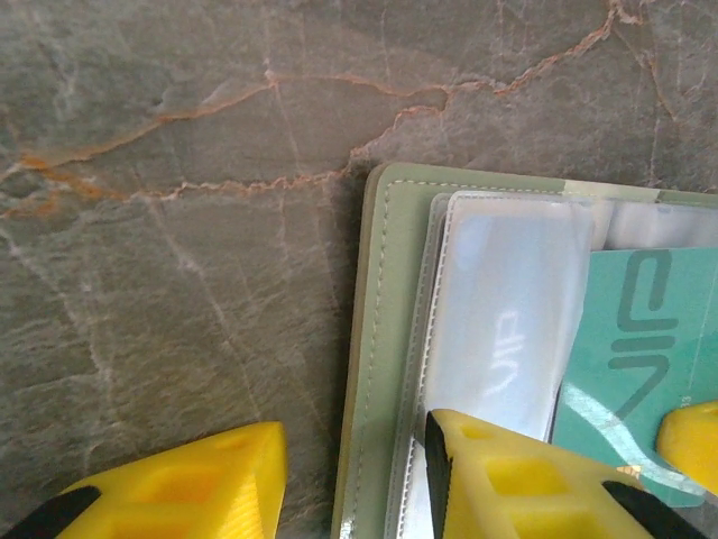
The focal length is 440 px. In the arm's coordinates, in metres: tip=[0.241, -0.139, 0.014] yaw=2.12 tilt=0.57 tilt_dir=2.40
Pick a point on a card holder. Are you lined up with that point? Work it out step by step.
Card holder: pixel (376, 338)
Where the gripper would land: (359, 434)
Error right in the picture ≈ 0.004 m
Error up in the picture ≈ 0.022 m
Picture right, in the arm's axes = (cos(yaw), sin(yaw)) = (cos(2.12), sin(2.12)) = (-0.522, 0.853)
Picture up, in the arm's axes = (-sin(yaw), cos(yaw)) = (-0.853, -0.522)
Move = error right · picture right + error up · picture up = 0.004 · (-0.522, 0.853) + 0.022 · (-0.853, -0.522) = (-0.021, -0.008) m
New position = tip + move = (0.241, -0.139) + (-0.021, -0.008) = (0.220, -0.147) m
Length of the move = √((-0.021)² + (-0.008)²) = 0.022 m
Lined up (within 0.02 m)? 0.022 ≥ 0.02, so no
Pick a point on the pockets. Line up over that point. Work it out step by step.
Pockets: pixel (505, 304)
Where the gripper would land: (359, 434)
Error right in the picture ≈ 0.036 m
Error up in the picture ≈ 0.024 m
Picture right, in the arm's axes = (cos(yaw), sin(yaw)) = (cos(2.12), sin(2.12)) = (-0.522, 0.853)
Picture up, in the arm's axes = (-sin(yaw), cos(yaw)) = (-0.853, -0.522)
Move = error right · picture right + error up · picture up = 0.036 · (-0.522, 0.853) + 0.024 · (-0.853, -0.522) = (-0.039, 0.018) m
New position = tip + move = (0.241, -0.139) + (-0.039, 0.018) = (0.202, -0.121) m
Length of the move = √((-0.039)² + 0.018²) = 0.043 m
Lined up before moving (within 0.02 m)? 0.043 ≥ 0.02, so no
